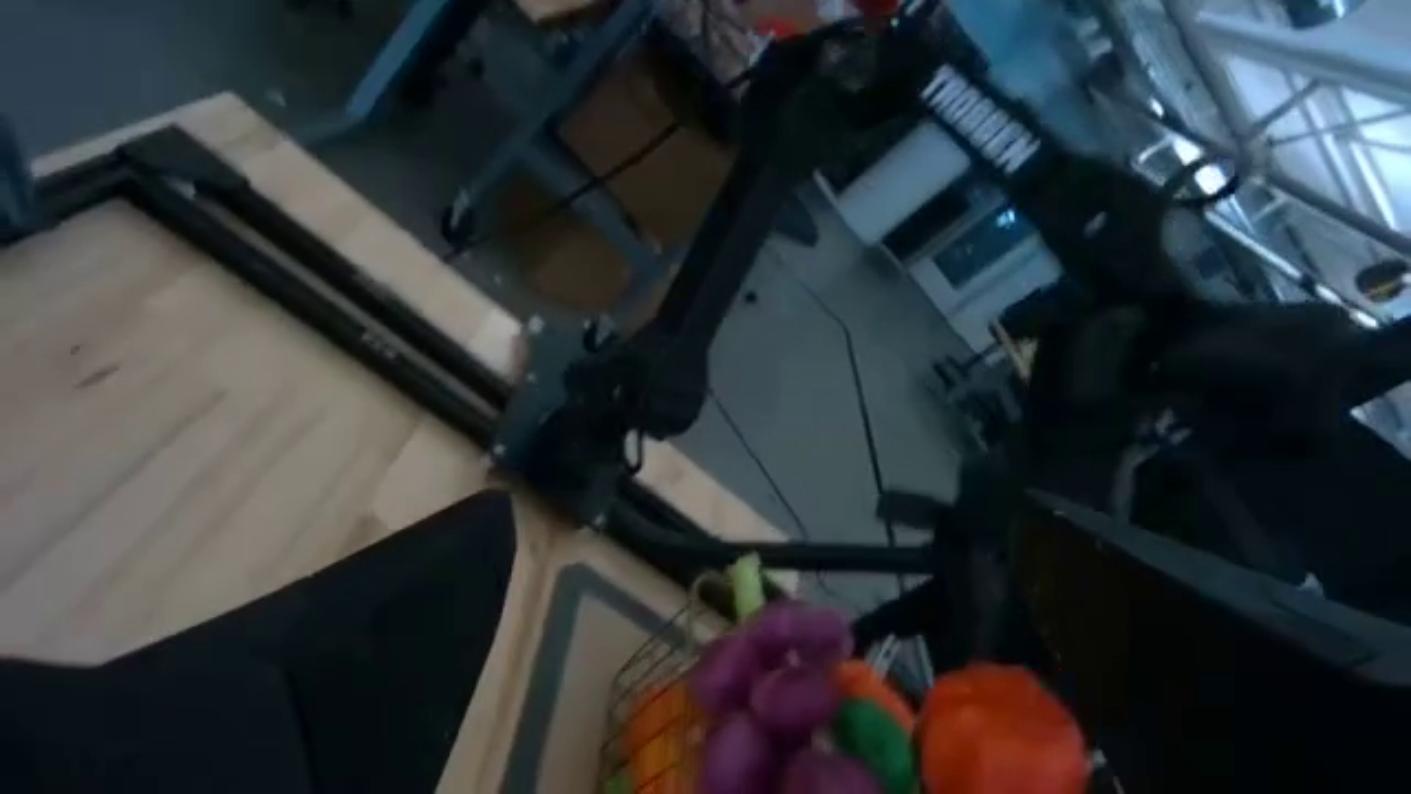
camera range to the green fruit located at (869, 737)	426 mm
the produce located at (790, 695) - width	43 mm
